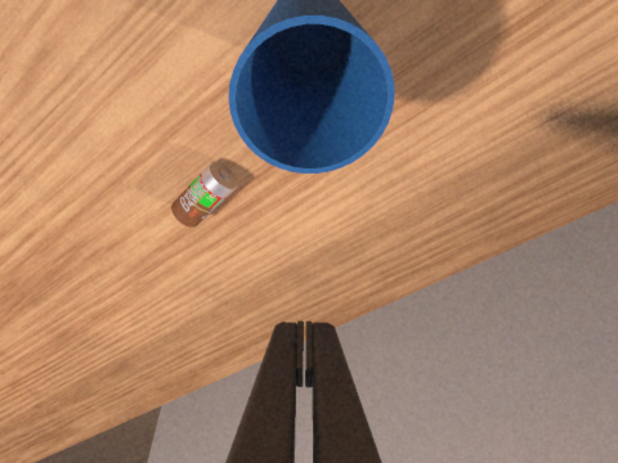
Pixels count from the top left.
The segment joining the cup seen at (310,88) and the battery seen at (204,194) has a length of 0.110 metres.
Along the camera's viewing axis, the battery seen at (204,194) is 0.311 metres out.
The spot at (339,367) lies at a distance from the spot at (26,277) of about 0.395 metres.
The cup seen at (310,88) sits 0.258 metres from the camera.
